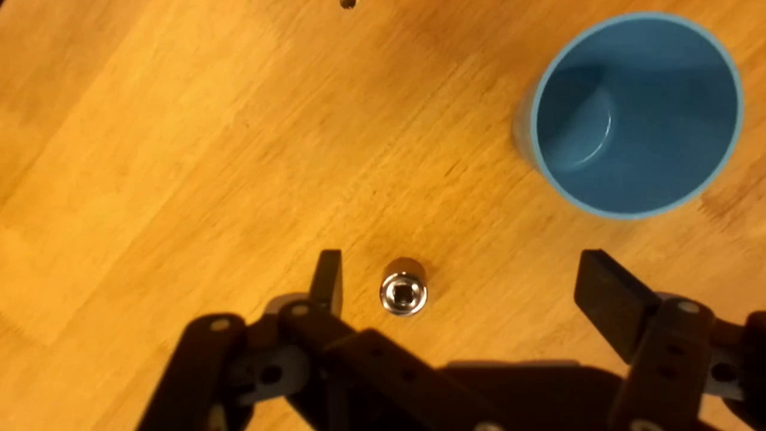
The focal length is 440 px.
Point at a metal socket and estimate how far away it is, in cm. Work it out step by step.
Position in the image: (404, 294)
Edges: (380, 286), (426, 286)
Size in pixels = 426 - 380 = 46 px
Actual size ≈ 2.6 cm
Distance from the camera = focal length * actual size / size in pixels = 440 * 2.6 / 46 = 24.9 cm
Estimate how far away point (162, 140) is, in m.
0.267
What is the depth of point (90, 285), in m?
0.290
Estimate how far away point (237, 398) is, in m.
0.104
